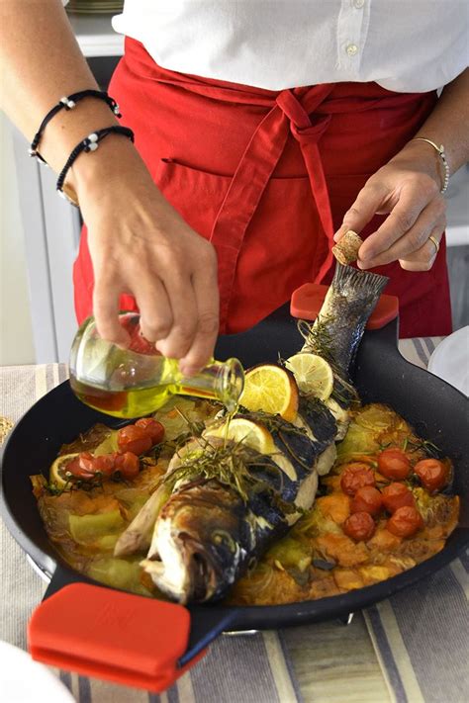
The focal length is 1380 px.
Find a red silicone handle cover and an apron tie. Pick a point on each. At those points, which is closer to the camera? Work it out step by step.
Red silicone handle cover: at (111, 635), depth ~ 95.8 cm
Apron tie: at (261, 176), depth ~ 142.2 cm
Compare the depths: 95.8 < 142.2
Closer: red silicone handle cover
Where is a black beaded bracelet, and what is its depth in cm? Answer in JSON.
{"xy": [69, 106], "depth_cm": 114.0}
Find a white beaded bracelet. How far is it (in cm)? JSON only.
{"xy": [441, 157], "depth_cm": 140.3}
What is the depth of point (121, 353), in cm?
111.7
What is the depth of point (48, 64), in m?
1.166
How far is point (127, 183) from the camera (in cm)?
106.7
